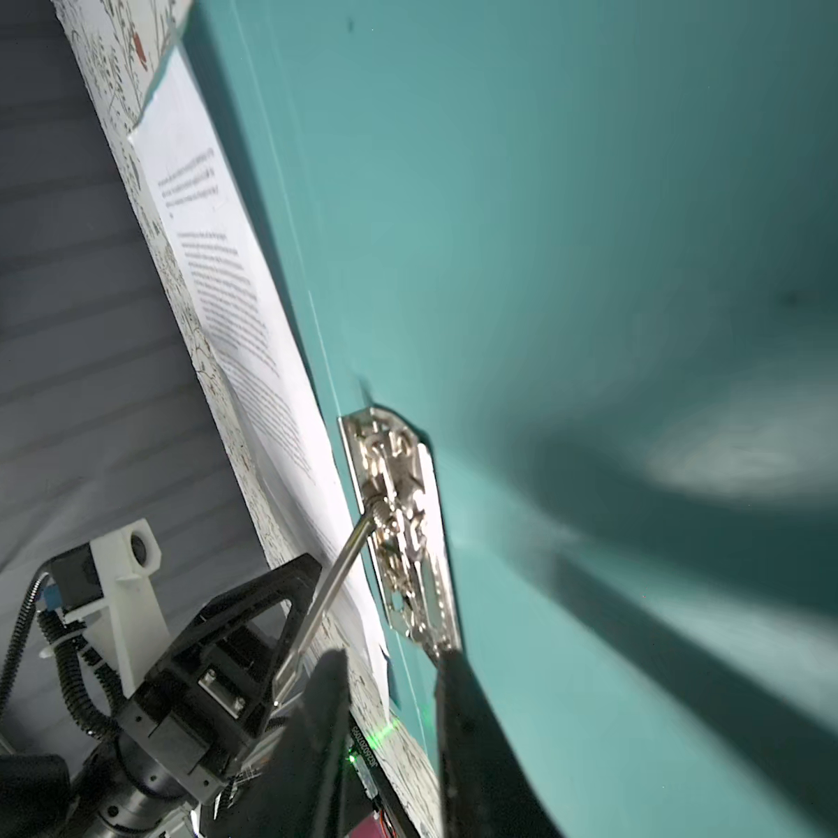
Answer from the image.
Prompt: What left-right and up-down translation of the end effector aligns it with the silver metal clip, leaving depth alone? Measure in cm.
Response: 0 left and 2 up

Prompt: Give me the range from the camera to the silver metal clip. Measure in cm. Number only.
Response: 13

